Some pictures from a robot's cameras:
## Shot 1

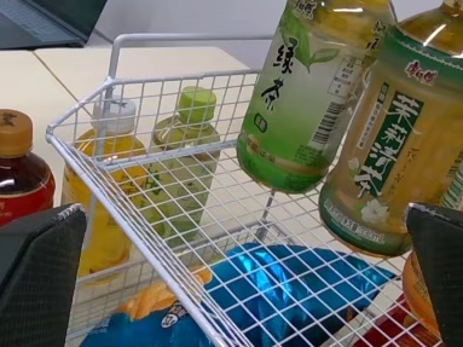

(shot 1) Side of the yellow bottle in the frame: right.
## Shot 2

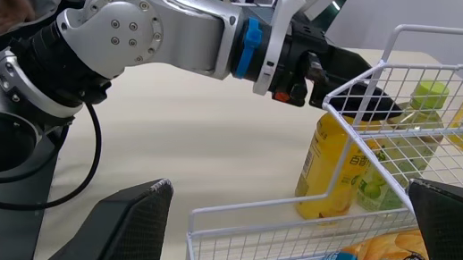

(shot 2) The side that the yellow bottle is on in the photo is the right.
